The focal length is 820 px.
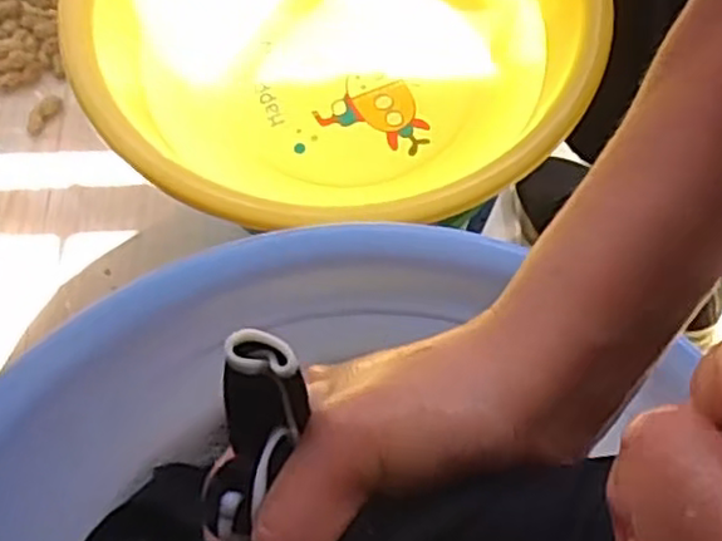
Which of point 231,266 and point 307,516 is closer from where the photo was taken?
point 307,516

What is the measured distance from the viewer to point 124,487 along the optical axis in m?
0.451

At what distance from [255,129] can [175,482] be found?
252 mm

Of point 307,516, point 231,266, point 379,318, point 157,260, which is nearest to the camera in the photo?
point 307,516

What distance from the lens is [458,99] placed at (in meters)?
0.584

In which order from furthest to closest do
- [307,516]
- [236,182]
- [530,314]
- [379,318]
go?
1. [236,182]
2. [379,318]
3. [530,314]
4. [307,516]

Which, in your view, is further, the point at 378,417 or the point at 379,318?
the point at 379,318

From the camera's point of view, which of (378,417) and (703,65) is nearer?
(378,417)

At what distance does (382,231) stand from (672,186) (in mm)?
179

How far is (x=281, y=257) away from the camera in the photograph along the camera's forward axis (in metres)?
0.389

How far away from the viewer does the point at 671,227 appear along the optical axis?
0.780 feet

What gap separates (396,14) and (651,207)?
40.9 cm

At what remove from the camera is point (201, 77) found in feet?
1.959

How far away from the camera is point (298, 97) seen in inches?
23.34

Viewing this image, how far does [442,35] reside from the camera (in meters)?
0.592

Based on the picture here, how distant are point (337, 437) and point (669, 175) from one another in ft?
0.404

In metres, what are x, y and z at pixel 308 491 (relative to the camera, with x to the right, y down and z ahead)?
(-0.013, 0.055, 0.216)

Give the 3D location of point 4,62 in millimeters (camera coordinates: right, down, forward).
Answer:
(-369, -218, 872)

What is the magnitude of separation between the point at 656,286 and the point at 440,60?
15.06 inches

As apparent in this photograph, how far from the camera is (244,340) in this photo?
0.723 feet

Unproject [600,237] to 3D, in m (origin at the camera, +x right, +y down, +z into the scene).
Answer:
(0.071, -0.010, 0.240)

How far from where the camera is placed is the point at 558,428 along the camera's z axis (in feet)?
0.777

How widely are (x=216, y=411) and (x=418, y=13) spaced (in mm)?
323
